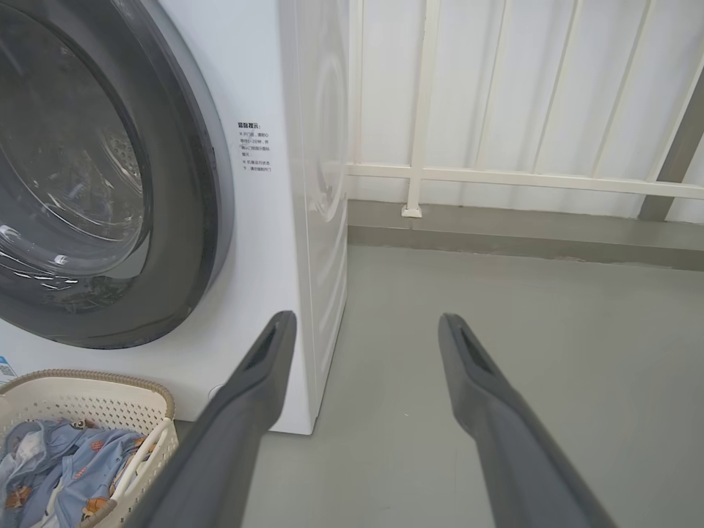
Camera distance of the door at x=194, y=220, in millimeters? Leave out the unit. 365
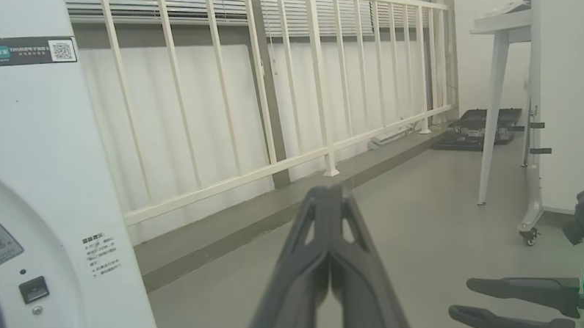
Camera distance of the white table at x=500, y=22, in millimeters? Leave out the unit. 1031
